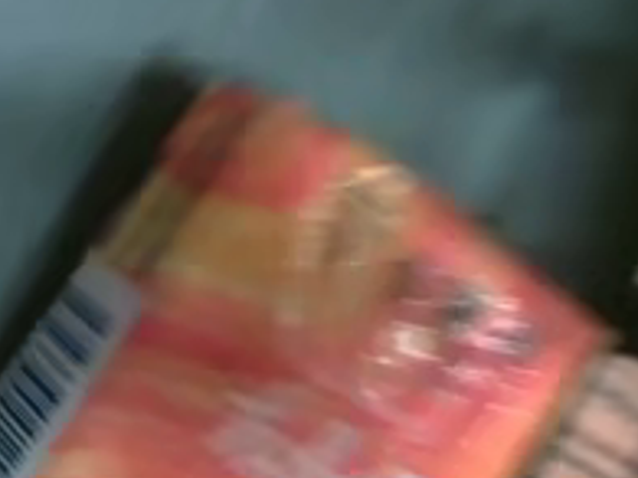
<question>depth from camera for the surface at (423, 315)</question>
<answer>Around 11.8 cm</answer>
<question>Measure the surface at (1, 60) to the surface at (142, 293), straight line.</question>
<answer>Around 3.6 cm</answer>
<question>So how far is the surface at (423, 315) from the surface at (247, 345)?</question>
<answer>Around 2.0 cm</answer>
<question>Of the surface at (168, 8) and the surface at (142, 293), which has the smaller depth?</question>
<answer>The surface at (142, 293)</answer>
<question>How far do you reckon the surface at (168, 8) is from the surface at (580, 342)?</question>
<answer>Around 6.2 cm</answer>
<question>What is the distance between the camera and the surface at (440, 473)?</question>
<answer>Around 12.1 cm</answer>
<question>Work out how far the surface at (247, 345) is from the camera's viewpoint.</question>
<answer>Around 11.2 cm</answer>
